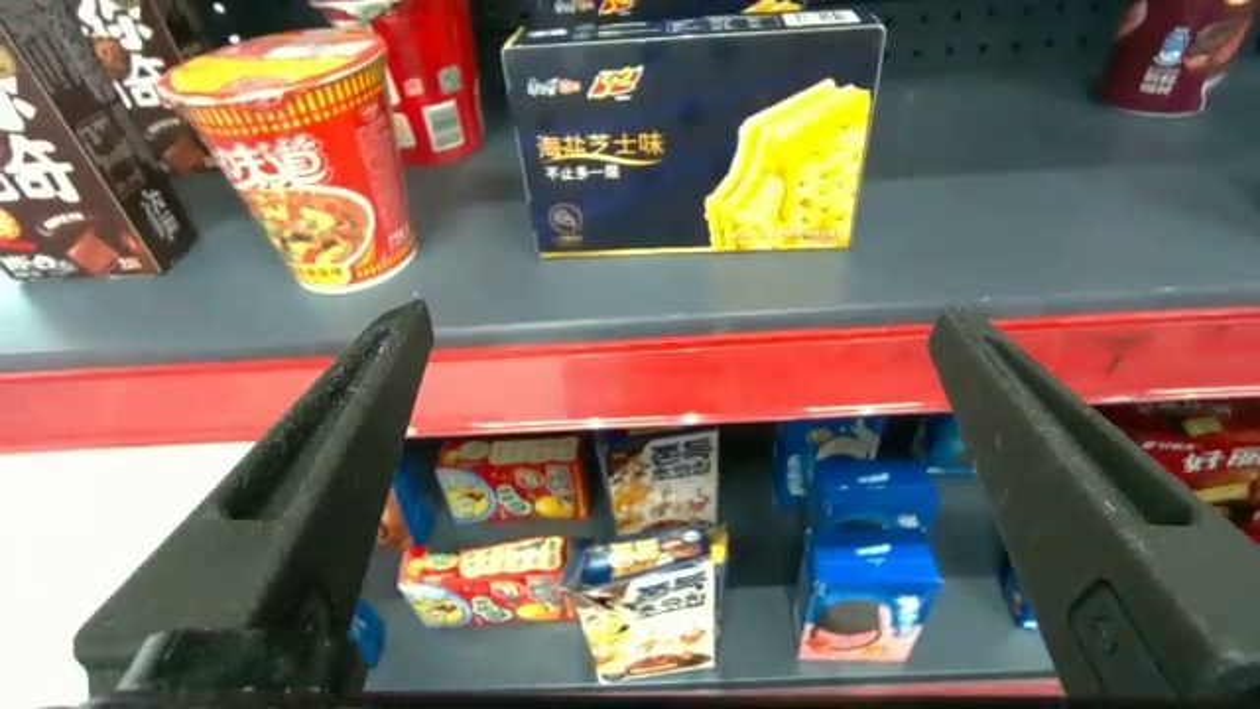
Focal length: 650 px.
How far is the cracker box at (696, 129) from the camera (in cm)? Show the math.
Real span: about 15.7 cm
Endpoints: (514, 129), (871, 129)
Span in the image = 871 - 514 = 357 px
Depth = focal length * real span / span in the image = 650 * 15.7 / 357 = 28.6 cm
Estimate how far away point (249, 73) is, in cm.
27.1
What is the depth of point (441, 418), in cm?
30.2
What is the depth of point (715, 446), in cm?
58.6
